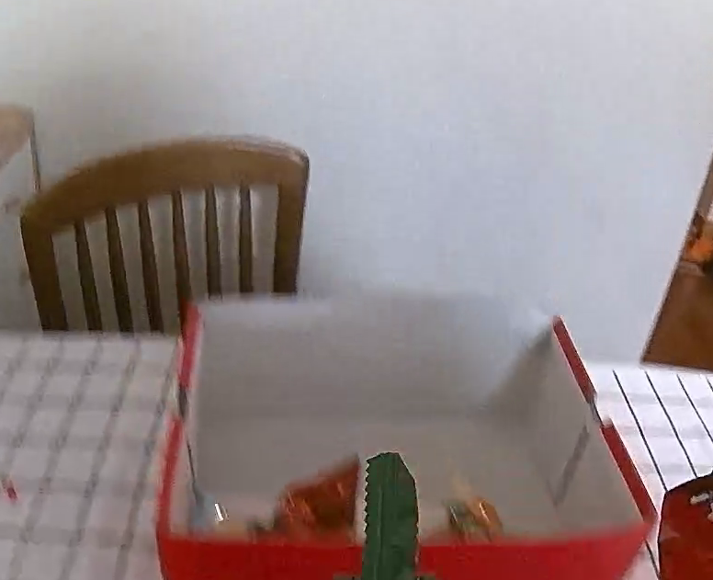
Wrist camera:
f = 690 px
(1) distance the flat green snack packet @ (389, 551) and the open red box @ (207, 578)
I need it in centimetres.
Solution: 24.5 cm
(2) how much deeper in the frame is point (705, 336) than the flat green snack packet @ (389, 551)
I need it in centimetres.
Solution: 211.3 cm
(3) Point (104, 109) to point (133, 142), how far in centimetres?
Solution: 8.1 cm
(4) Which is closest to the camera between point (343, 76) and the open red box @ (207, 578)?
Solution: the open red box @ (207, 578)
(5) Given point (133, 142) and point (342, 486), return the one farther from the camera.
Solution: point (133, 142)
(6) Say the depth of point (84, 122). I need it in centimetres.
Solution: 113.0 cm
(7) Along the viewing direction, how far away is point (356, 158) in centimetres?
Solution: 122.3 cm
